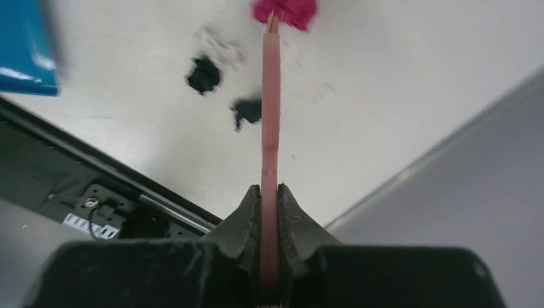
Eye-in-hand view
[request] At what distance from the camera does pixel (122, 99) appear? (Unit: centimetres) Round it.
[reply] around 32 centimetres
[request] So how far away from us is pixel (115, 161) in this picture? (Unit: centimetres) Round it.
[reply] around 38 centimetres
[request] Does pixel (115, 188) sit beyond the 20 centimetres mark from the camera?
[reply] yes
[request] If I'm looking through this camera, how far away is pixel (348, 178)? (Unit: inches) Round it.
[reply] around 16 inches
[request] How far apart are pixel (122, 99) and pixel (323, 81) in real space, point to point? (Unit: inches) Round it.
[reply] around 9 inches
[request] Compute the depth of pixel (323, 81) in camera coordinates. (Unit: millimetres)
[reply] around 329 millimetres
